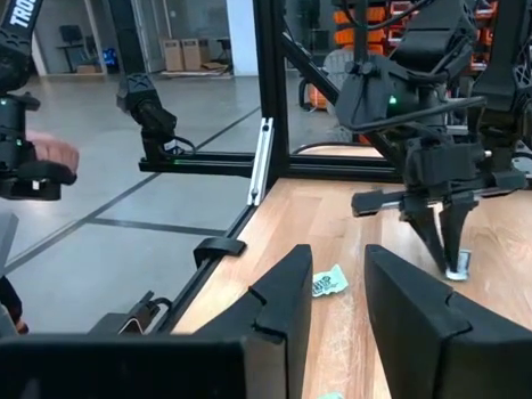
The pale green packet at (329, 281) - up or down from the tool axis in the wrist image? down
how much further does the gripper need to advance to be level with the pale green packet at (329, 281)
Roughly is fine. roughly 24 centimetres
